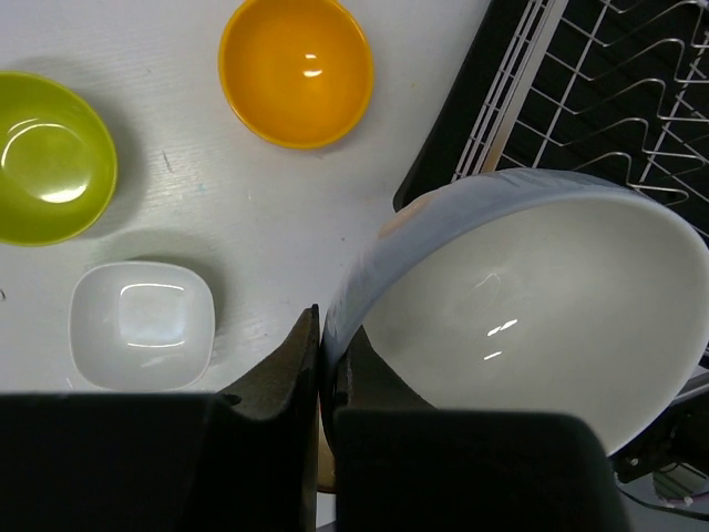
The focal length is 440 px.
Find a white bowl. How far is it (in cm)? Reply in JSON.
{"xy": [141, 316], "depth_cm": 36.0}
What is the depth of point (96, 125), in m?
0.298
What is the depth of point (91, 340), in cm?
33.4
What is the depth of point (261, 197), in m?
0.373
